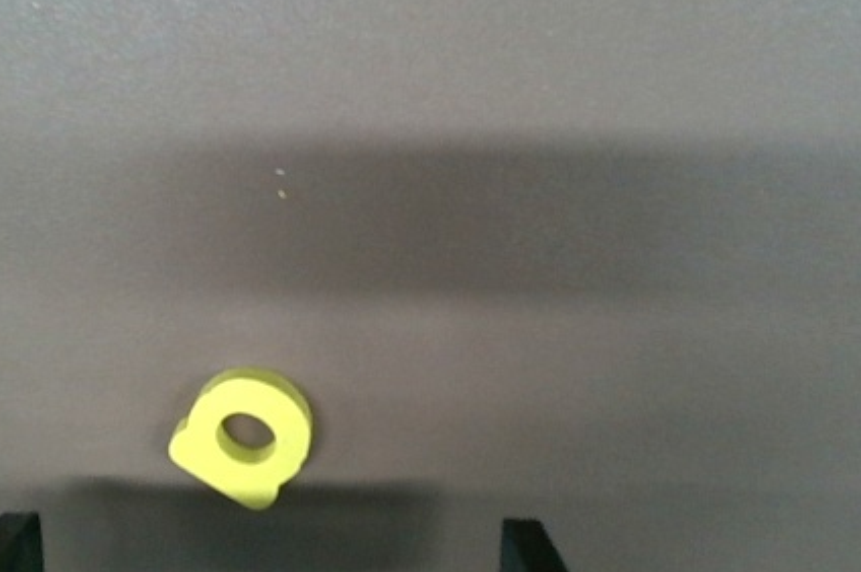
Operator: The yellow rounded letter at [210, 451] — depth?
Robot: Approximately 15.4 cm
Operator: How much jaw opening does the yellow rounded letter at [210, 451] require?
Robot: Approximately 2.5 cm
